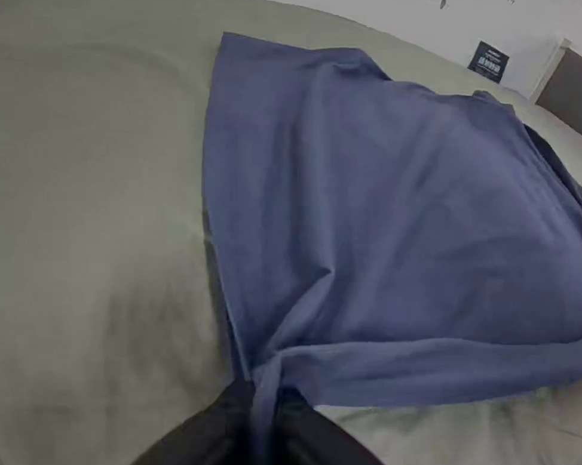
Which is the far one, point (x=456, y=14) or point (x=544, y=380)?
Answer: point (x=456, y=14)
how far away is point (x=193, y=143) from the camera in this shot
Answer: roughly 0.255 m
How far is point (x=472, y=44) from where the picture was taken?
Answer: roughly 1.068 m
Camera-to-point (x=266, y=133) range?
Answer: roughly 0.284 m
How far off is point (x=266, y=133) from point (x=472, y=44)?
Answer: roughly 1.246 m
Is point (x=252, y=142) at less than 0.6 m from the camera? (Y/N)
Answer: Y
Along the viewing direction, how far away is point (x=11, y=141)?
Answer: roughly 0.200 m
